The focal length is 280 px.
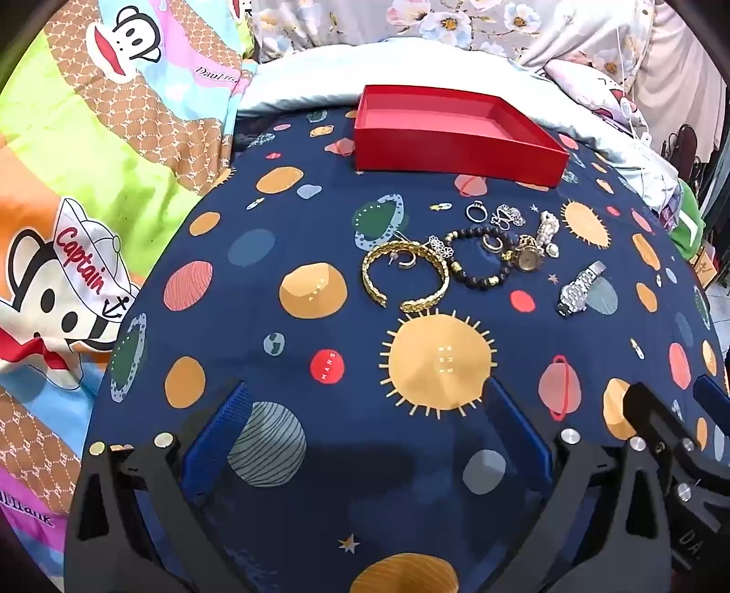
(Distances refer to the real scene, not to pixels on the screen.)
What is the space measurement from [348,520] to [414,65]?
905 mm

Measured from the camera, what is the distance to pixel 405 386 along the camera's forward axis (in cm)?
14.7

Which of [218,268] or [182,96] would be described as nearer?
[218,268]

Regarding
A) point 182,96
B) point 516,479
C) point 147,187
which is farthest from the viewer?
point 182,96

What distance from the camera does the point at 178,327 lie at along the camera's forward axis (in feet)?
0.559

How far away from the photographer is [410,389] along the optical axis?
146 mm

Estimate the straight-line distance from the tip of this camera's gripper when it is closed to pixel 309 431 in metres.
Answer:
0.046

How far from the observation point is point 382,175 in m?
0.270

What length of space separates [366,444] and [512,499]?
0.087 m

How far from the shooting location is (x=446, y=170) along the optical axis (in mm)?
267

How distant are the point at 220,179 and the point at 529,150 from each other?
0.361m

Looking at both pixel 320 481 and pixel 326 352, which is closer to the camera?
pixel 320 481

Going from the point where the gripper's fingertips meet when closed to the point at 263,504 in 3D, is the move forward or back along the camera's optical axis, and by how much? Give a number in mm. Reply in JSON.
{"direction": "back", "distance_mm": 23}

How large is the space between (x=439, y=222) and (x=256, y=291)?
157mm

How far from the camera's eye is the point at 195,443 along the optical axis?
0.065 m

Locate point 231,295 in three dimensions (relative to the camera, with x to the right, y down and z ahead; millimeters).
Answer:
(-96, -1, 185)

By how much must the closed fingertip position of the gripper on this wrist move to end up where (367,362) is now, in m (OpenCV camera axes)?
(0.002, 0.002, 0.025)

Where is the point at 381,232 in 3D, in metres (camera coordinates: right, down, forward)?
(0.013, -0.051, 0.218)

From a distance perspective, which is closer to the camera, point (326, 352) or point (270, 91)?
point (326, 352)

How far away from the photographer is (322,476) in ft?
0.389

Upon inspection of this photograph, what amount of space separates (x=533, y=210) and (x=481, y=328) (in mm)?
161

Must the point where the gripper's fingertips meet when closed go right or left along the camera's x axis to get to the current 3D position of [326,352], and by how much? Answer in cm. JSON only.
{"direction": "left", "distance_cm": 2.2}

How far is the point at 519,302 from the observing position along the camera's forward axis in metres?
0.176

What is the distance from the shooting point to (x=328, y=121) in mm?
385

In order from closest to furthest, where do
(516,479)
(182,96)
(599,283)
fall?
(516,479) < (599,283) < (182,96)

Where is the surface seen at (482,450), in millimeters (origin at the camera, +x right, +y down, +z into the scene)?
(62, 81, 123)

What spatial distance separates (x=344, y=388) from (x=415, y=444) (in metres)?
0.049
